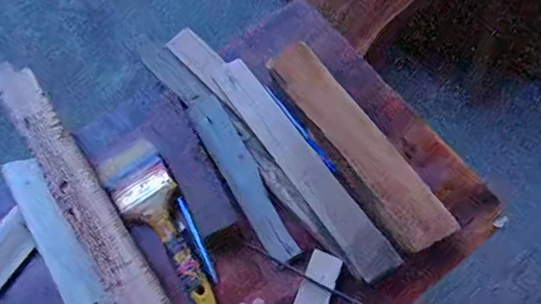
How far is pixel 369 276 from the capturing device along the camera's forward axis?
1.628ft

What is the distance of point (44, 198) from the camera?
528mm

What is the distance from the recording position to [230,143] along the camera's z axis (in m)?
0.556

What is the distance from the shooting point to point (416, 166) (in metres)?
0.588

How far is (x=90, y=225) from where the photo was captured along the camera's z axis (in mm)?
502

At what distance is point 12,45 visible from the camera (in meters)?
0.582

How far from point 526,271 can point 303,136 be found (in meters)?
0.257

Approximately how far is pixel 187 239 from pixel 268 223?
0.089 meters

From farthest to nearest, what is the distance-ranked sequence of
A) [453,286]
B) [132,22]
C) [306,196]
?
[132,22]
[306,196]
[453,286]

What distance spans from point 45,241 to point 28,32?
25.6cm

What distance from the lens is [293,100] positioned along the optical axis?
0.560 meters

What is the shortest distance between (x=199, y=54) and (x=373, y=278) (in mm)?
333

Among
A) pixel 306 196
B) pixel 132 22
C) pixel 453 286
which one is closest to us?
pixel 453 286

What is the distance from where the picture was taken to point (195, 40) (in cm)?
61.1

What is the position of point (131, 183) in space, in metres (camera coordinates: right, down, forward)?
(-0.154, 0.035, 0.539)

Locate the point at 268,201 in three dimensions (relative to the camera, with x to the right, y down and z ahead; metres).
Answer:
(-0.002, 0.055, 0.534)

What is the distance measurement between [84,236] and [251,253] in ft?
0.574

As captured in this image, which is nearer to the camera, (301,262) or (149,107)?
(301,262)

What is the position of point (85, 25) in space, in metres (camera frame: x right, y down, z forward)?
(-0.230, -0.157, 0.603)

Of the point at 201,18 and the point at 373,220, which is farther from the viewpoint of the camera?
the point at 201,18

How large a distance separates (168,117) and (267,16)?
17.6 centimetres

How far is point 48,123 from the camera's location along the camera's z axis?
0.552 metres

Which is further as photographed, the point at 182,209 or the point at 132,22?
the point at 132,22
